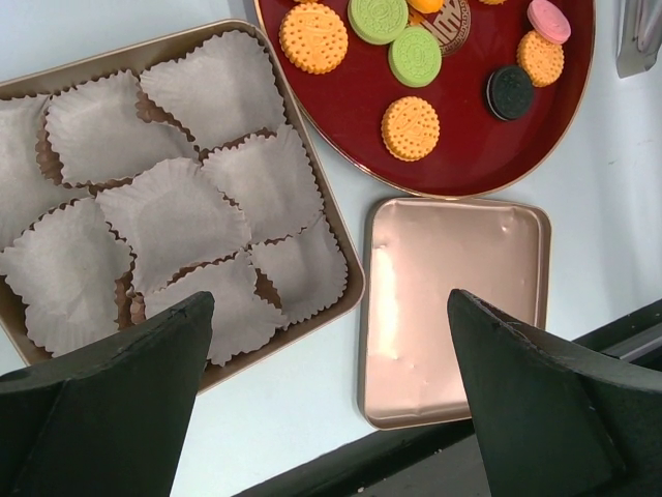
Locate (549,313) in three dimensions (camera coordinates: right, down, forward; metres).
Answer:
(0.210, 0.060, 0.391)

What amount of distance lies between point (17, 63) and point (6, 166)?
0.061m

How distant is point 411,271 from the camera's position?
33.2 cm

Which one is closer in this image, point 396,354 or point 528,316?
point 396,354

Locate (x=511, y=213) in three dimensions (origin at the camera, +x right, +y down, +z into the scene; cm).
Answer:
(16.0, -3.4, 36.4)

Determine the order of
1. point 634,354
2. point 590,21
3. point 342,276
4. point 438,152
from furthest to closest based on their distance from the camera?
1. point 634,354
2. point 590,21
3. point 438,152
4. point 342,276

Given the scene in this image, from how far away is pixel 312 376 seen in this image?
0.309 metres

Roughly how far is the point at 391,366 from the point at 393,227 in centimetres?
11.3

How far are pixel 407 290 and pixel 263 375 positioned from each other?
13.1 cm

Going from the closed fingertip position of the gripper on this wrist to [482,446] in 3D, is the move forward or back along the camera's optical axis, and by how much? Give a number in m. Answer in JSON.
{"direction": "back", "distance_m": 0.031}

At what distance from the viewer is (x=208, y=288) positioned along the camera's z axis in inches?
9.99

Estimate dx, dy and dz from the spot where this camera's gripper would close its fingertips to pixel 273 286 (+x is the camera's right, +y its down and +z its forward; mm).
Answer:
(-38, 5, 116)

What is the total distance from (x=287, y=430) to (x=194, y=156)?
20.8 cm

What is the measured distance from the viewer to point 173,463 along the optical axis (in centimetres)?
11.3

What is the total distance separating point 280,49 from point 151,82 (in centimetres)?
9.1

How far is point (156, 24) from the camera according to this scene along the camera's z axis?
255 mm

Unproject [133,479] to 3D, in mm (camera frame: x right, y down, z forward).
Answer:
(-46, 52, 91)

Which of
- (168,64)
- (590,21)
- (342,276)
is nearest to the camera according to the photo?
(168,64)

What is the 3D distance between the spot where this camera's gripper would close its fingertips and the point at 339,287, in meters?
0.129

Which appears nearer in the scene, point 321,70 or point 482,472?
point 321,70

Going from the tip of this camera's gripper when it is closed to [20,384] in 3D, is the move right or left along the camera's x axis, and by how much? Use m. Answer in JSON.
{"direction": "left", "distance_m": 0.051}

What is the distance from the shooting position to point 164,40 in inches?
8.36

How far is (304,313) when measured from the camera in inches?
10.80

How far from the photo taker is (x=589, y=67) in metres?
0.351

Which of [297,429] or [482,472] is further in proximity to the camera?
[482,472]

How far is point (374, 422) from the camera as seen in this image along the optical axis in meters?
0.323

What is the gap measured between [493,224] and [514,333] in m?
0.280
